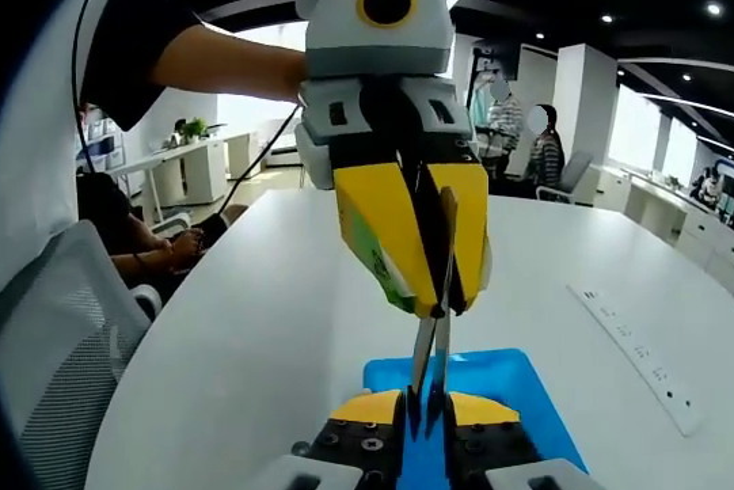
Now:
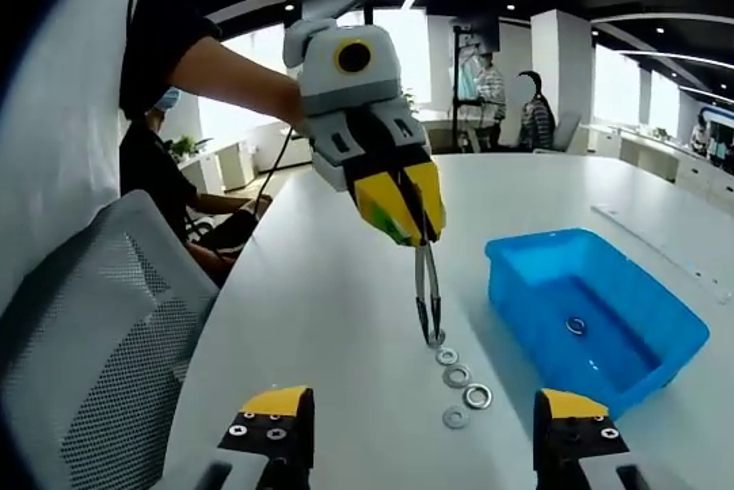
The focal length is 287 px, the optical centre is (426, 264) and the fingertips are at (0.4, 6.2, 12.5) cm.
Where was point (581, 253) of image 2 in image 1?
[507, 377]
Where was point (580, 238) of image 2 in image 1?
[508, 360]
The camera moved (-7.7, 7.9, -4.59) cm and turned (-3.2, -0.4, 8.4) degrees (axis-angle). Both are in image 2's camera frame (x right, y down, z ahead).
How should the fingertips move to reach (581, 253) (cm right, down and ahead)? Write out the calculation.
Match in image 1: (507, 377)
Lens distortion: too large to triangulate
Depth ≈ 25.8 cm
Right of the camera ≈ 15.5 cm
Down from the camera ≈ -1.1 cm
From the fingertips = (right, down, depth) − fingertips = (15.5, -1.1, 25.8) − (0.4, 6.2, 12.5) = (15.1, -7.3, 13.3) cm
Would closing now pinch that exact spot? no
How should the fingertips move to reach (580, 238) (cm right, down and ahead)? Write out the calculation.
Match in image 1: (508, 360)
Lens distortion: too large to triangulate
Depth ≈ 25.4 cm
Right of the camera ≈ 15.1 cm
Down from the camera ≈ -2.6 cm
From the fingertips = (right, down, depth) − fingertips = (15.1, -2.6, 25.4) − (0.4, 6.2, 12.5) = (14.7, -8.8, 12.9) cm
Would closing now pinch that exact spot? no
